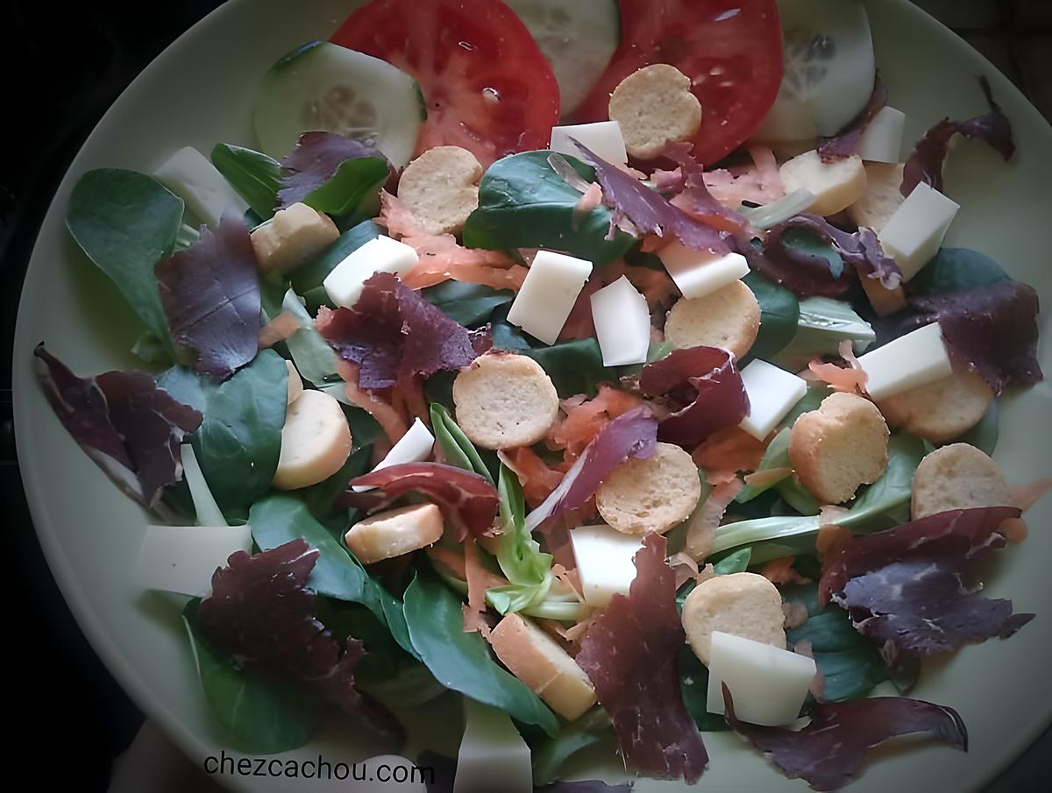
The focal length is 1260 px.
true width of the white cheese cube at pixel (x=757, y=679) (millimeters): 24
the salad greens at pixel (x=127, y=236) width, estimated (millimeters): 27
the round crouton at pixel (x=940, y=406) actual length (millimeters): 29
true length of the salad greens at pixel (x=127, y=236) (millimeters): 51
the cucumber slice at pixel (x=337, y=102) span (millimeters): 45
